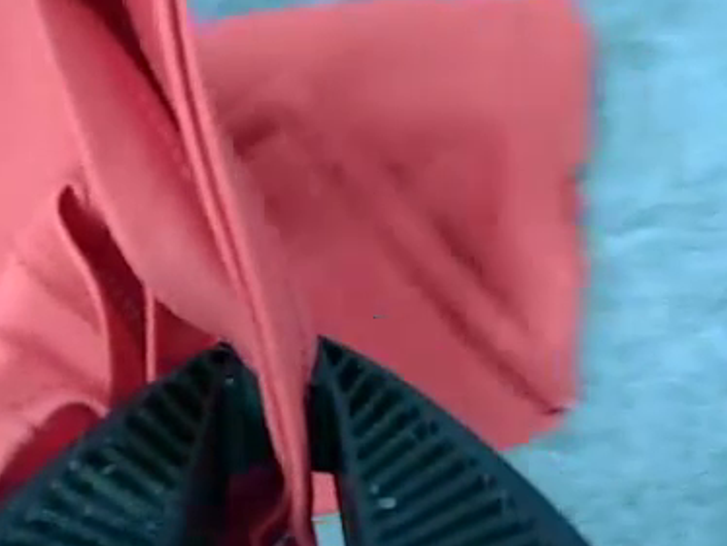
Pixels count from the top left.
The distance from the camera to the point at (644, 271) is 24.3cm.
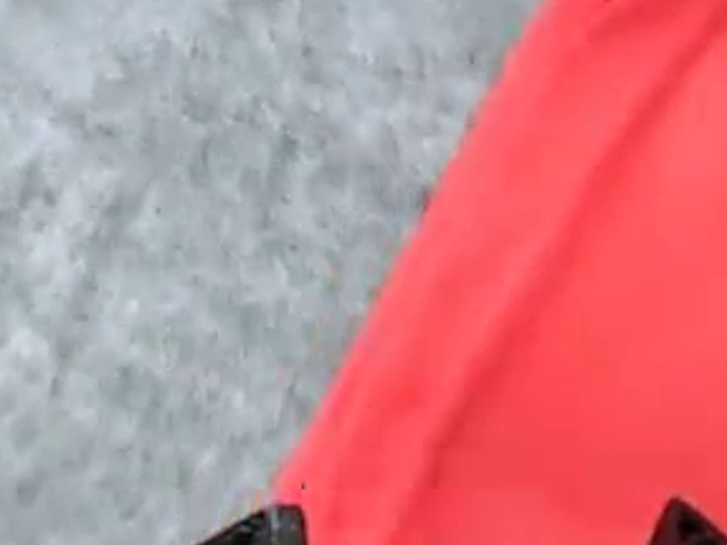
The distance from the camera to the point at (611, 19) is 16.7cm.
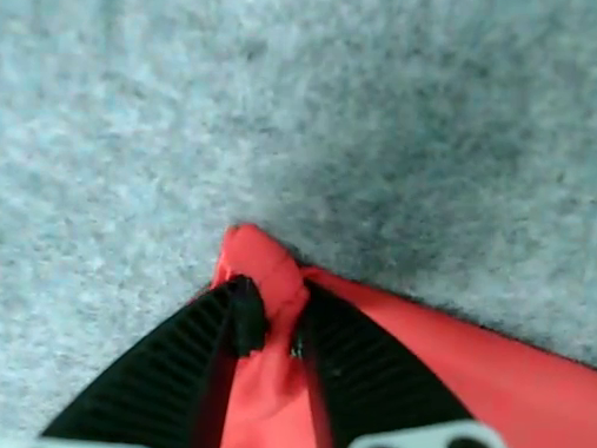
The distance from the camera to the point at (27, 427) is 18.8cm.
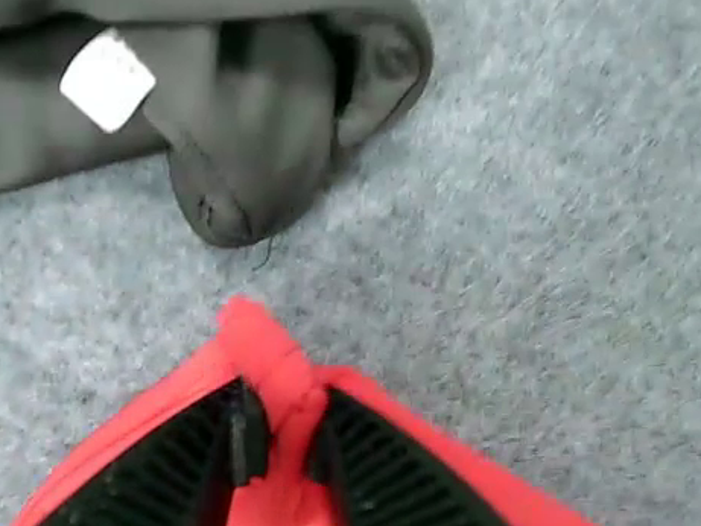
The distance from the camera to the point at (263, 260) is 15.6cm.
